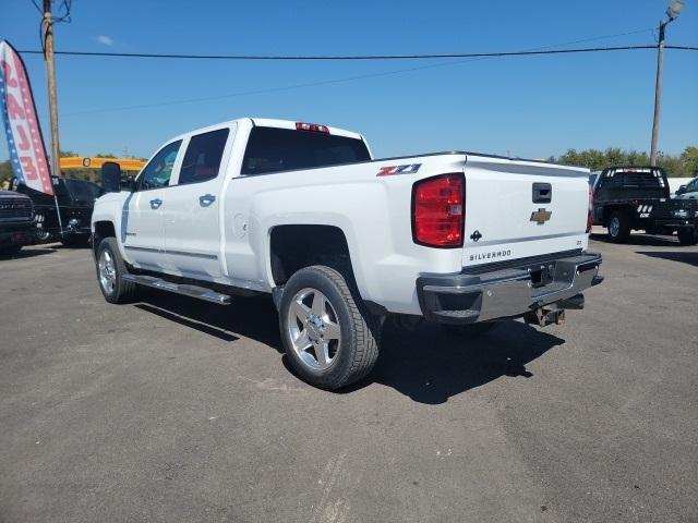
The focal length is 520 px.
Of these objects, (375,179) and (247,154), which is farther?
(247,154)

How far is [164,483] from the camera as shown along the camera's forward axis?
266 cm

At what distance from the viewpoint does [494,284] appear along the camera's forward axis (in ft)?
9.97

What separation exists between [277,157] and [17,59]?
12.3 m

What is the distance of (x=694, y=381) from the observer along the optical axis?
3.90 metres

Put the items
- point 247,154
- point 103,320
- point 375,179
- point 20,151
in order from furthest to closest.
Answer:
point 20,151, point 103,320, point 247,154, point 375,179

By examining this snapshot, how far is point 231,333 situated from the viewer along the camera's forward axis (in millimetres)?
5320

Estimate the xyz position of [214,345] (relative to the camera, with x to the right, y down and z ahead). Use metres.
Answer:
(-1.27, 0.80, 4.92)

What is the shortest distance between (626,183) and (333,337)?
1443 centimetres

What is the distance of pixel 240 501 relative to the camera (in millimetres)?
2500

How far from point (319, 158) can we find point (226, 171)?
109cm

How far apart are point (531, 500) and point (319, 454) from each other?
1123 mm

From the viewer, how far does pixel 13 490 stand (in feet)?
8.55

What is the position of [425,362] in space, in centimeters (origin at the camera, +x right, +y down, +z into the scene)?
(65, 85, 440)

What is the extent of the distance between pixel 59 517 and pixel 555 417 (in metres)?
2.82

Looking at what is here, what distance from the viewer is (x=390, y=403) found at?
3559 mm

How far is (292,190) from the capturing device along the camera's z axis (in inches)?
151

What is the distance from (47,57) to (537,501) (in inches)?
815

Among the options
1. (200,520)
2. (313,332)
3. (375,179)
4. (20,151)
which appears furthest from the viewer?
(20,151)

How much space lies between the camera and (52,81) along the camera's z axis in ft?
58.5

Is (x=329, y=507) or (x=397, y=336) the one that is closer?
(x=329, y=507)

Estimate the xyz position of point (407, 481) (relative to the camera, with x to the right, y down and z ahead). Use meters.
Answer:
(0.30, 1.12, 2.65)

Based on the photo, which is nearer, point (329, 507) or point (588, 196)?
point (329, 507)
